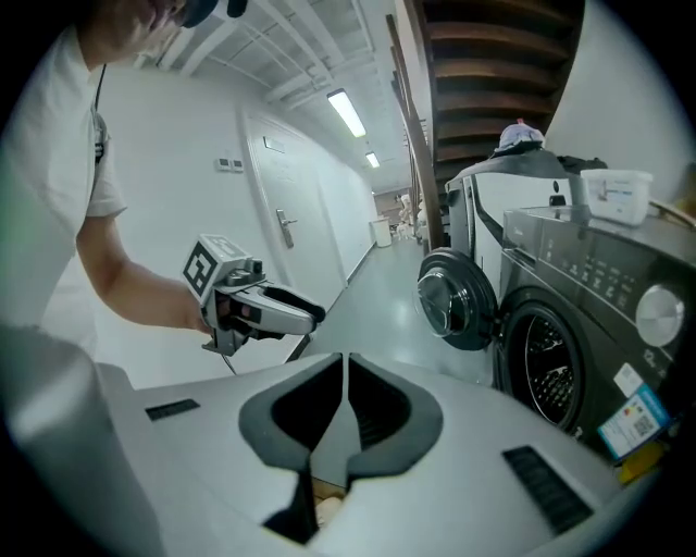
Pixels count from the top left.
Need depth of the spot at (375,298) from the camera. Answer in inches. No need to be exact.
75
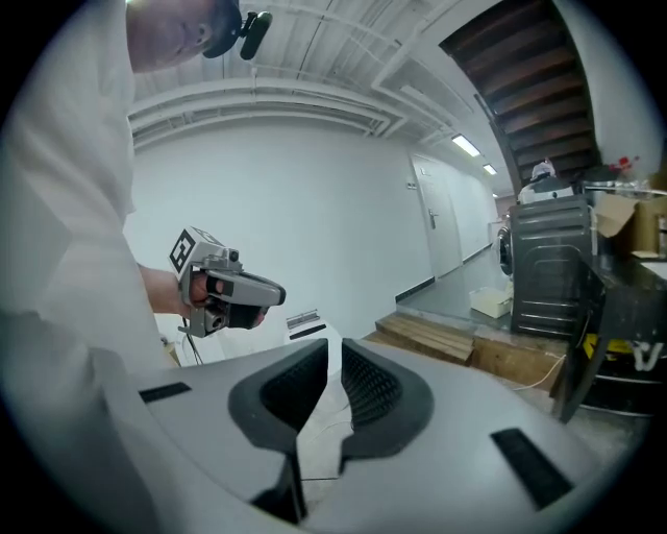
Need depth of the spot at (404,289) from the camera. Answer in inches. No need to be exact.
77
